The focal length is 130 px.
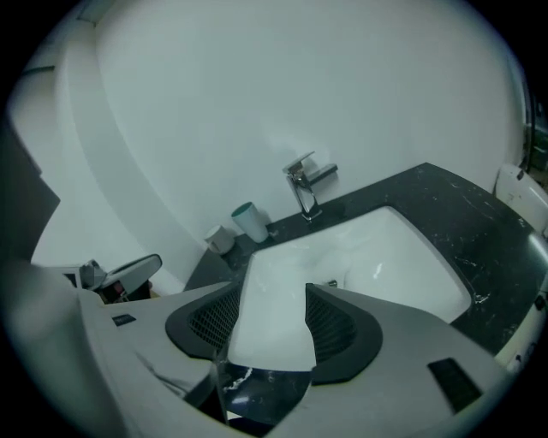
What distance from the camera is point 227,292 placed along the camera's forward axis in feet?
0.240

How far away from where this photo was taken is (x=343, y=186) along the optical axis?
401 millimetres

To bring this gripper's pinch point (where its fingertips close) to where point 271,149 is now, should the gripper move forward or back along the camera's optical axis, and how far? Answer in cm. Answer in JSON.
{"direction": "forward", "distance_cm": 24.5}

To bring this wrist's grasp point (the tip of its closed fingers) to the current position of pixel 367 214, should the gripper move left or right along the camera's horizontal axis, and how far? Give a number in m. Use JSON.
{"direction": "right", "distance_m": 0.275}

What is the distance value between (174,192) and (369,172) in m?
0.726

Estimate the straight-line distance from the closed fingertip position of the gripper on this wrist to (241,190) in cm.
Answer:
37.4

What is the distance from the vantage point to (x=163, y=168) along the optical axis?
1.245 feet

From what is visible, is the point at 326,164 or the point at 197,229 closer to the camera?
the point at 326,164

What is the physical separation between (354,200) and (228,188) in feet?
1.404

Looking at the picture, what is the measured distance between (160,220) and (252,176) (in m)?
0.423

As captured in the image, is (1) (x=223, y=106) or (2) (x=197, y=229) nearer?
(1) (x=223, y=106)

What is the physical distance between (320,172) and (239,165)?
25.2cm

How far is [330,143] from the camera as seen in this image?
1.083 feet

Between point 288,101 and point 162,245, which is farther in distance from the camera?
point 162,245

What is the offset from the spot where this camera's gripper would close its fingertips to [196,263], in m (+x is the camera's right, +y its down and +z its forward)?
(-0.359, 0.153, 0.434)

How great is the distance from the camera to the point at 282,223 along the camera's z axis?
0.470 m

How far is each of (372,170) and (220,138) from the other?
1.663 ft

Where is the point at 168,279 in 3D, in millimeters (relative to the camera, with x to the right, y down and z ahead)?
(-438, 244, 419)

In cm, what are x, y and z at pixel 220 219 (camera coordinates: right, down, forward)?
(-21.7, -0.4, 50.0)

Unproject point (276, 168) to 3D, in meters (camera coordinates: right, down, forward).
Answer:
(0.006, -0.161, 0.382)

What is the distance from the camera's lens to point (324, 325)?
0.211 feet

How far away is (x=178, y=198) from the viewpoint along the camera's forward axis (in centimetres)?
45.0

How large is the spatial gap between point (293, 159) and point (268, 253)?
30.0cm

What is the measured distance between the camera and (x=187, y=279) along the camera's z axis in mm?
480

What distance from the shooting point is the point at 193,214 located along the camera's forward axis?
1.603 ft
